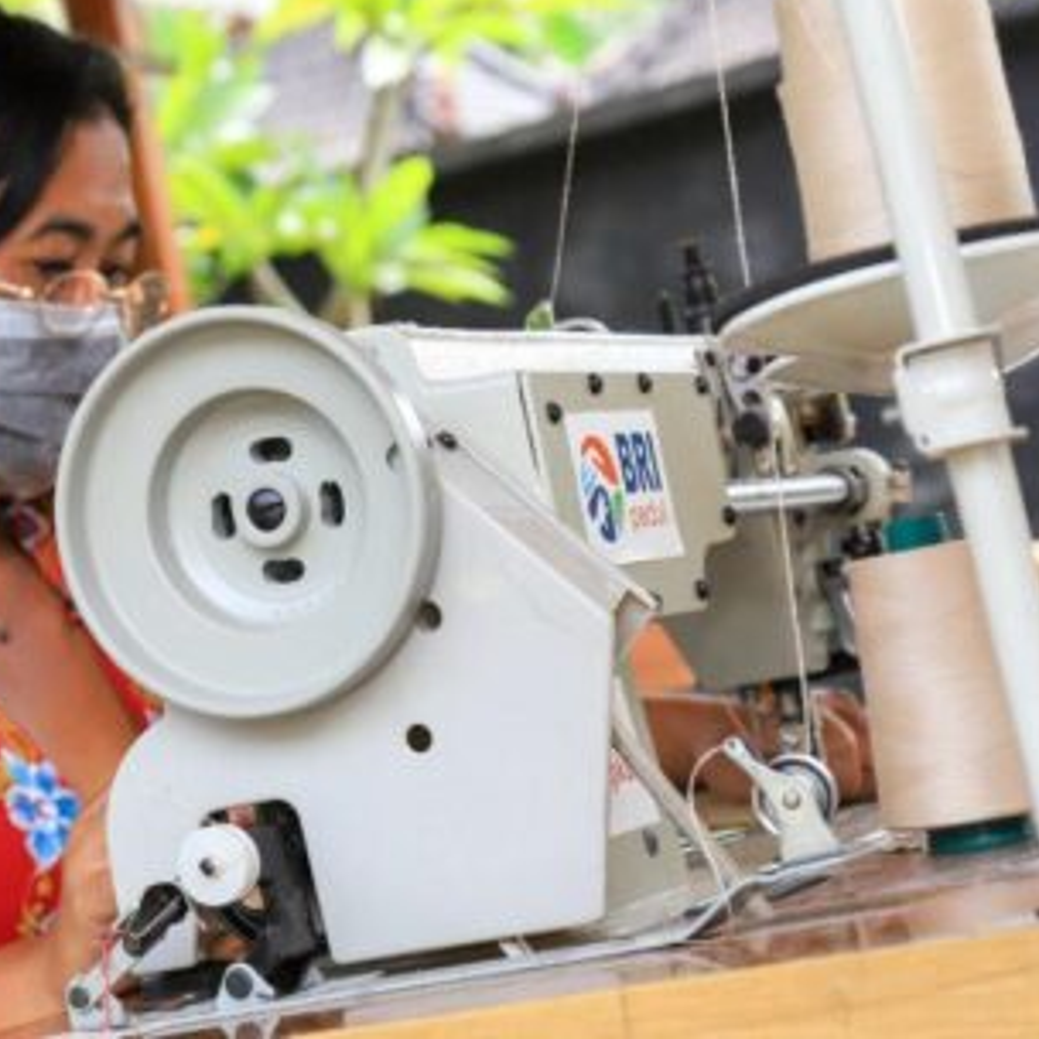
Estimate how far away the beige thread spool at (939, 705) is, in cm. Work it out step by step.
Endpoints: (894, 517), (968, 854)
True size ≈ 17.9 cm
Size in pixels = √((968 − 894)² + (854 − 517)²) = 345 px
Focal length ≈ 2810 px
Distance = focal length × true size / size in pixels = 2810 × 17.9 / 345 = 145.8 cm
